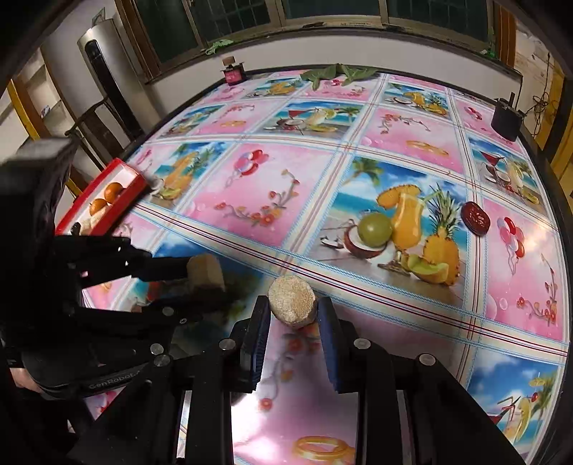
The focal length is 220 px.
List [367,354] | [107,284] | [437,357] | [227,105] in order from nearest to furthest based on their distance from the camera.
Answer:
[367,354] → [437,357] → [107,284] → [227,105]

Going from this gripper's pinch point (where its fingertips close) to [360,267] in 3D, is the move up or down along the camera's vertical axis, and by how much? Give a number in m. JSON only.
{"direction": "up", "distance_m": 0.021}

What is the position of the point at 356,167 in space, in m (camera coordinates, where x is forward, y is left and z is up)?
(0.205, -0.065, 0.079)

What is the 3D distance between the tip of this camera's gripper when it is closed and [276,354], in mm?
36

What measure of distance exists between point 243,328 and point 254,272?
7.5cm

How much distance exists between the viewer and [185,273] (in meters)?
0.161

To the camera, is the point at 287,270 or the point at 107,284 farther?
the point at 107,284

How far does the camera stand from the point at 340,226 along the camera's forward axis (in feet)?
0.566

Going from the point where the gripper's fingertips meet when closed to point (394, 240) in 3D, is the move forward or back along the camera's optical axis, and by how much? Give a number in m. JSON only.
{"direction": "forward", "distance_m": 0.027}

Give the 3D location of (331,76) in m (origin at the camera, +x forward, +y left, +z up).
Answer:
(0.371, -0.085, 0.372)

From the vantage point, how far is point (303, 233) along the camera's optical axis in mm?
175

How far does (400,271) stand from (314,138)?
0.614 feet

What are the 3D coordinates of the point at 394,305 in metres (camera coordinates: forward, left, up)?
(0.132, -0.068, -0.040)

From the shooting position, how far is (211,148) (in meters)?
0.283

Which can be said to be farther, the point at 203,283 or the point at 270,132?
the point at 270,132

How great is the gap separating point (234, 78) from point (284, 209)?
53.8 cm

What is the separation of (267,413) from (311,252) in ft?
0.392

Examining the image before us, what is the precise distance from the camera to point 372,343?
0.075m

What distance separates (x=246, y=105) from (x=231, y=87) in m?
0.220

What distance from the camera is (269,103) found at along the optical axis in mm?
339

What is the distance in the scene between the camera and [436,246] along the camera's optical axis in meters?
0.146

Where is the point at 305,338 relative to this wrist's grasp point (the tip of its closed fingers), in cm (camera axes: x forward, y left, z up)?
(0.4, -0.7, -2.3)

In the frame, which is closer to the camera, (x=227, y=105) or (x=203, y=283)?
(x=203, y=283)

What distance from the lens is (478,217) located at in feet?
0.435

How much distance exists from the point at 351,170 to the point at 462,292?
15.1 cm

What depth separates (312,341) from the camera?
0.132 metres

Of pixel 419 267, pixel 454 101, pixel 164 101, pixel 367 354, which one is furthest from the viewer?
pixel 164 101
